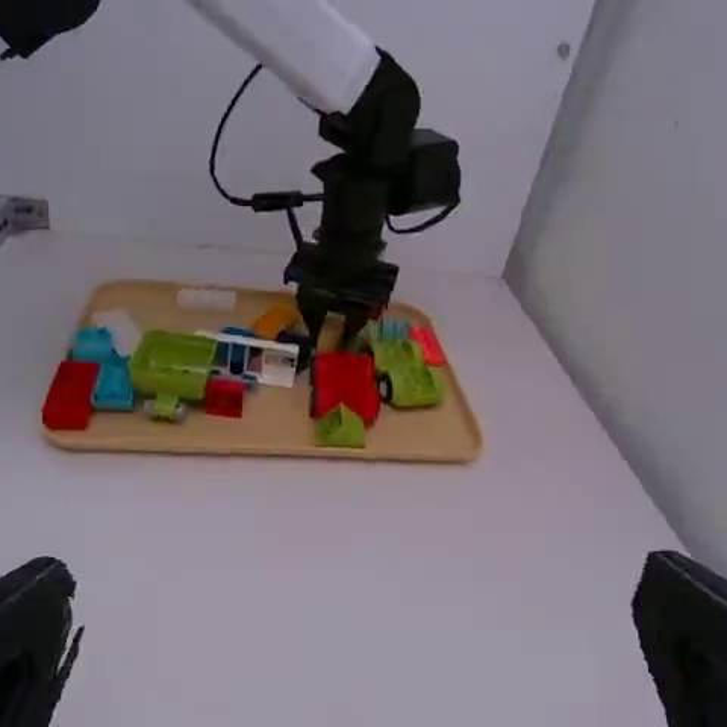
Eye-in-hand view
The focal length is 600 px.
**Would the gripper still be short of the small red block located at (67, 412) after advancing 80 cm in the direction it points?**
No.

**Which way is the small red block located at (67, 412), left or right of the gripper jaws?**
left

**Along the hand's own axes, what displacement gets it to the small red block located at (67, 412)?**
Left 22.8 cm, down 16.1 cm and forward 33.5 cm.

